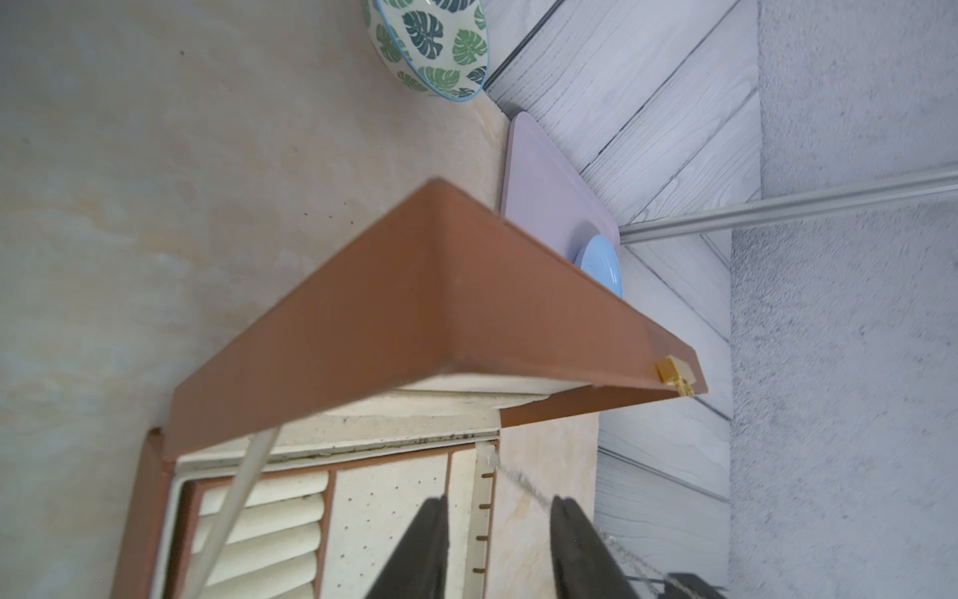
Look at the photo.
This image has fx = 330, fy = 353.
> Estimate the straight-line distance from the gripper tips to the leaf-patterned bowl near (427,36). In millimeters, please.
Approximately 340 millimeters.
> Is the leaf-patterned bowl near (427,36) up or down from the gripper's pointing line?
Up.
